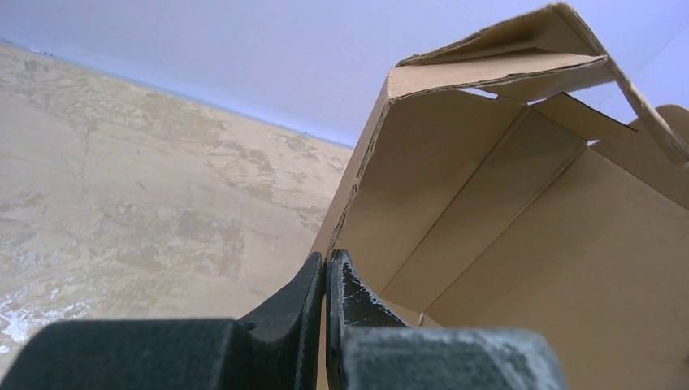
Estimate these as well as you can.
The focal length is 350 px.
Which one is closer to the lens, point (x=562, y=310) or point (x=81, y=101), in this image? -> point (x=562, y=310)
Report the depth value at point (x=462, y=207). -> 31.5 centimetres
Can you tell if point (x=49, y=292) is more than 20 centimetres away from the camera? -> yes
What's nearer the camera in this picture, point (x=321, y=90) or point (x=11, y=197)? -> point (x=11, y=197)
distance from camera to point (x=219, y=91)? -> 56.2 centimetres
